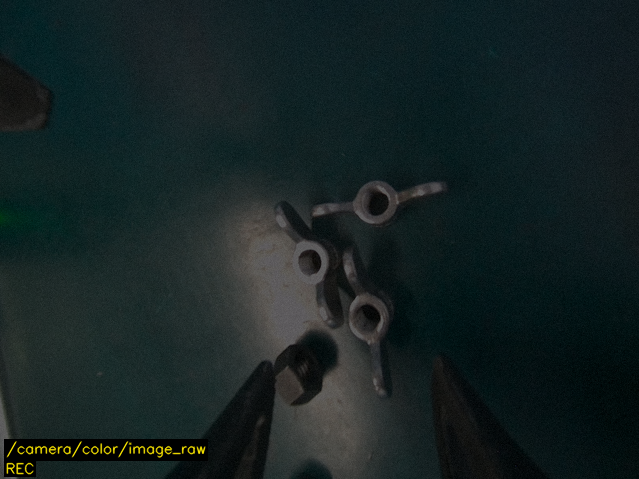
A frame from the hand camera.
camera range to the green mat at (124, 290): 7.0 inches
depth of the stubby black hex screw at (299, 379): 4.5 inches
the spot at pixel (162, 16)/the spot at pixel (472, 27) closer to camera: The spot at pixel (472, 27)
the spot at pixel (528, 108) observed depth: 4.0 inches
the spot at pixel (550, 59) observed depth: 3.9 inches
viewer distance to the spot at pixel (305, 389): 4.6 inches
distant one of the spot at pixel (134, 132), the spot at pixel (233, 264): The spot at pixel (134, 132)
